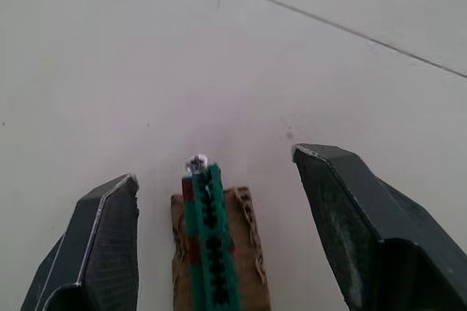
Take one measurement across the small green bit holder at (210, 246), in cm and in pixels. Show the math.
True size ~ 1.1 cm
Endpoints: (187, 249), (231, 244)
Apparent size = sqrt((231 - 187)**2 + (249 - 244)**2) = 44 px
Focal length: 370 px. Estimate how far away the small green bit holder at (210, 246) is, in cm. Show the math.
Distance = focal length * true size / apparent size = 370 * 1.1 / 44 = 9.3 cm
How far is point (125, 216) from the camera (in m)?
0.096
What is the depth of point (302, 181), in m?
0.101
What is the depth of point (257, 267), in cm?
9.5
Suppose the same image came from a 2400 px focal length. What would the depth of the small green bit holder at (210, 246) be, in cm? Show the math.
Distance = focal length * true size / apparent size = 2400 * 1.1 / 44 = 60.0 cm
